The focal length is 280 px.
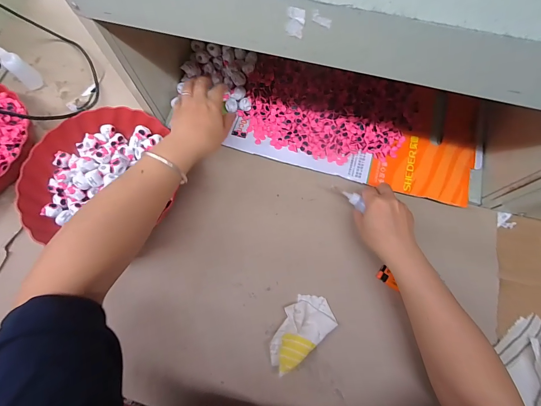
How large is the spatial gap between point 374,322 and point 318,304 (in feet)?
0.279

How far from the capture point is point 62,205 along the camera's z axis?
1.448ft

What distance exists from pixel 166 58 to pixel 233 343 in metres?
0.463

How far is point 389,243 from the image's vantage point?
1.190 ft

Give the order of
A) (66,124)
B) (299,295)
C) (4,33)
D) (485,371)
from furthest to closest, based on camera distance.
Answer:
(4,33)
(66,124)
(299,295)
(485,371)

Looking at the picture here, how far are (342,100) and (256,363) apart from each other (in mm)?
438

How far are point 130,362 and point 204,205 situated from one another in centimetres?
24.2

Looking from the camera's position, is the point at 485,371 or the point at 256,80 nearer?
the point at 485,371

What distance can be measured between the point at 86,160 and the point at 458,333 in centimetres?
55.8

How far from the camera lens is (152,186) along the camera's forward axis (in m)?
0.322

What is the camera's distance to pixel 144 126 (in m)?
0.474

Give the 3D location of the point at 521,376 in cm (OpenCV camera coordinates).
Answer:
(34.0, 23.5, 37.3)

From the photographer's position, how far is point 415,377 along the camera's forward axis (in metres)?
0.365

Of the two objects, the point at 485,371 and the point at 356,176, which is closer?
the point at 485,371

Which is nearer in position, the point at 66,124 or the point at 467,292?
the point at 467,292

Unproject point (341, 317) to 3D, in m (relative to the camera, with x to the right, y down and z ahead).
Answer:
(0.105, 0.169, 0.407)

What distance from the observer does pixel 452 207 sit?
1.439ft

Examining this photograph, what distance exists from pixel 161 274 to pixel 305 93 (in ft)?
1.245

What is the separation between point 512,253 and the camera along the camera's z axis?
1.409ft

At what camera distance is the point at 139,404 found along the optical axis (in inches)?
14.58

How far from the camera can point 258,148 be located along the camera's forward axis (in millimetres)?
480

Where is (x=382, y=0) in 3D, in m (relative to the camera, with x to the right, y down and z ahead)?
(0.089, -0.161, 0.219)

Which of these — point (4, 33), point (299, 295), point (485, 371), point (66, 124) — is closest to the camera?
point (485, 371)
